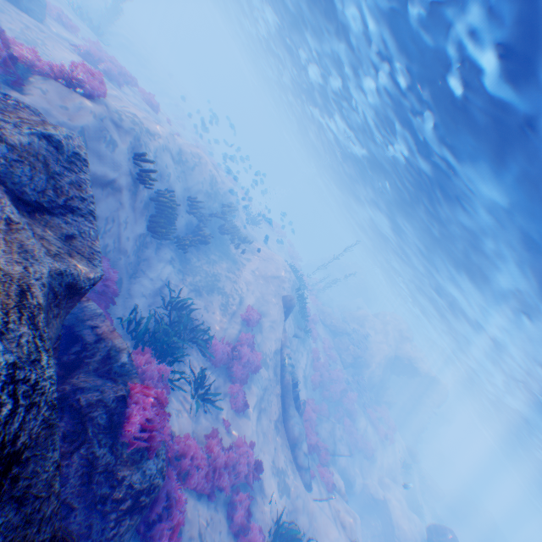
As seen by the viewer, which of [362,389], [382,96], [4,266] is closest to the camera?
[4,266]

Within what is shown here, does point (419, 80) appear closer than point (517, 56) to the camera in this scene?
No

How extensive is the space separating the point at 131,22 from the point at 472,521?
84.8m

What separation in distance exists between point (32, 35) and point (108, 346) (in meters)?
13.2

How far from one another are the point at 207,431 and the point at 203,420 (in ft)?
1.17

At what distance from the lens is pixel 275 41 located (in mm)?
25828

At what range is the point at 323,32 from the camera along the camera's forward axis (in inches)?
613

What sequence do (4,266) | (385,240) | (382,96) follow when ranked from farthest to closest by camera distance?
(385,240)
(382,96)
(4,266)

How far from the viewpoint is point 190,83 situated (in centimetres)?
6906

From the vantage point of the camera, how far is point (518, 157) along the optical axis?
8.34m

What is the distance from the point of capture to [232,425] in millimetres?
10234

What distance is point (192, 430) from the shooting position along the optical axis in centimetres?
821

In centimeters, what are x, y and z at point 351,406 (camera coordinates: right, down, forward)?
(681, 1157, 2306)

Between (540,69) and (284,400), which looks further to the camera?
(284,400)

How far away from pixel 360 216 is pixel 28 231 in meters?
38.8

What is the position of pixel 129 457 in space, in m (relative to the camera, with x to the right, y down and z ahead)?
(-2.38, 3.13, 4.55)

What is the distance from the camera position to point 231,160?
22781mm

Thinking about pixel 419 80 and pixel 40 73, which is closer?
pixel 40 73

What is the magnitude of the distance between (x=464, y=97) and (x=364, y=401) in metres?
25.4

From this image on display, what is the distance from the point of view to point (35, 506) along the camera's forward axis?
6.21ft

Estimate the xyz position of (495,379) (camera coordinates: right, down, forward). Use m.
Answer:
(20.00, 9.68, 24.11)

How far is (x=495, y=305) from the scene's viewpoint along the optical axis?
15.6 metres

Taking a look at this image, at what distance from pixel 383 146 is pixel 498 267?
951 cm
